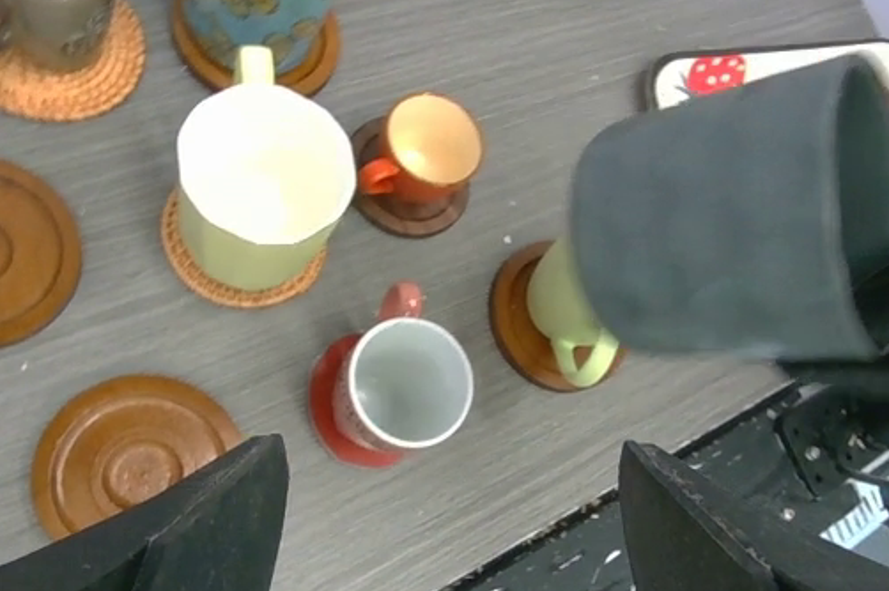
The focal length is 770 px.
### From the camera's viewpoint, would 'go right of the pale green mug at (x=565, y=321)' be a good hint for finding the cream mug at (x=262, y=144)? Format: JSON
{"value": "no"}

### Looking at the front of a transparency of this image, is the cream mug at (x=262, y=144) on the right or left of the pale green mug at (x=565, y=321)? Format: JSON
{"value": "left"}

